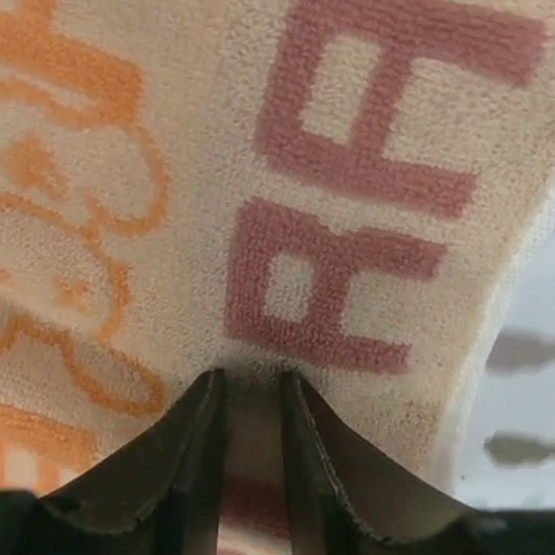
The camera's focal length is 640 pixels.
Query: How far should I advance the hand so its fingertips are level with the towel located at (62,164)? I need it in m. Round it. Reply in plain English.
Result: That'd be 0.02 m.
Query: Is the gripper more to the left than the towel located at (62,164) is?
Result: no
